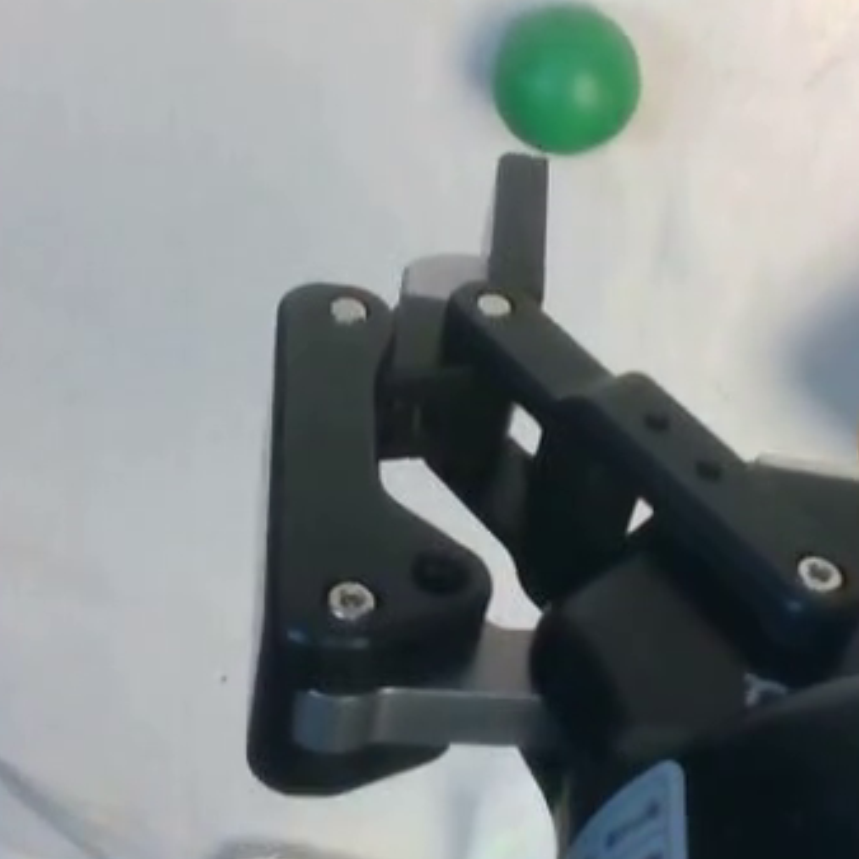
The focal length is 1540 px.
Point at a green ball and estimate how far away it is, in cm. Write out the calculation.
Location: (568, 74)
Endpoints: (540, 7), (588, 151)
Size in the image = sqrt((588 - 540)^2 + (151 - 7)^2) = 152 px
True size ≈ 4.3 cm
Distance from the camera = focal length * true size / size in the image = 1540 * 4.3 / 152 = 43.6 cm
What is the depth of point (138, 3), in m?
0.476
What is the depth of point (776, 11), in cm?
46.8
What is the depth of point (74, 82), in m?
0.496
